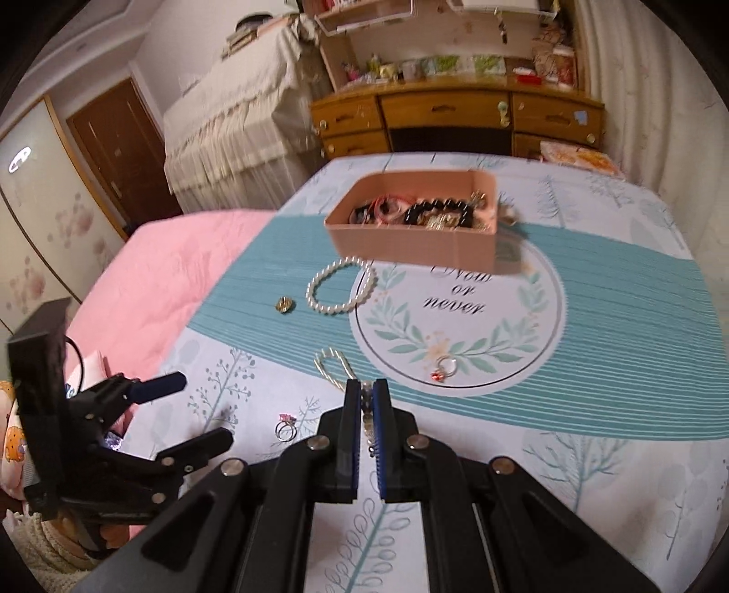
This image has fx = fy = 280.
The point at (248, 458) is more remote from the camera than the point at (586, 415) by 0.051 metres.
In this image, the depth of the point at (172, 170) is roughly 1.566 metres.
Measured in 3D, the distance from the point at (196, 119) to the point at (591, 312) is 2.111 metres.
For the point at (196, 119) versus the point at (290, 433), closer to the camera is the point at (290, 433).
